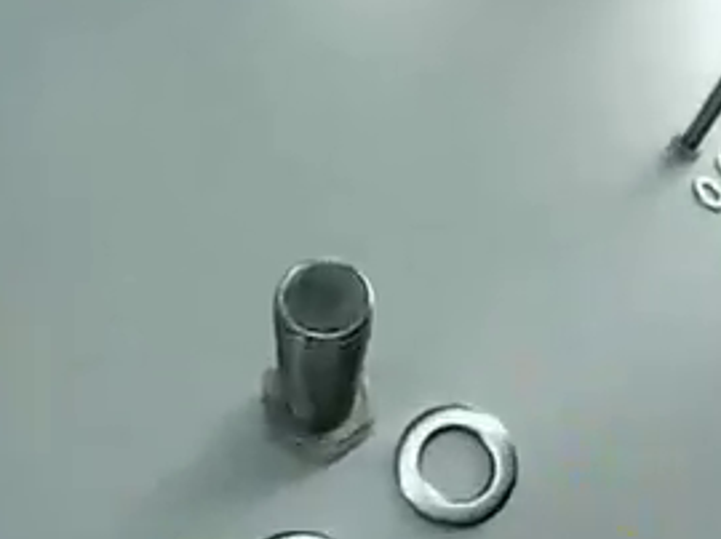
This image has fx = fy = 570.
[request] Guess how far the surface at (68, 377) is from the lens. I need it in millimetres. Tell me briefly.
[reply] The camera sees the surface at (68, 377) at a depth of 160 millimetres.
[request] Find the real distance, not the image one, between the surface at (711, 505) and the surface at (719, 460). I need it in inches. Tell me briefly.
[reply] The surface at (711, 505) and the surface at (719, 460) are 0.7 inches apart.
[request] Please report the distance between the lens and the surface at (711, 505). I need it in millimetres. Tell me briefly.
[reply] The camera sees the surface at (711, 505) at a depth of 153 millimetres.
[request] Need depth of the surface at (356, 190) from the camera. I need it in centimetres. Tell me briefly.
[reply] The surface at (356, 190) is at a depth of 20.8 centimetres.
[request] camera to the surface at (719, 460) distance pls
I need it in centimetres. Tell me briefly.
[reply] The surface at (719, 460) is at a depth of 16.3 centimetres.
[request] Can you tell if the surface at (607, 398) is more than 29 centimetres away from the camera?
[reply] no
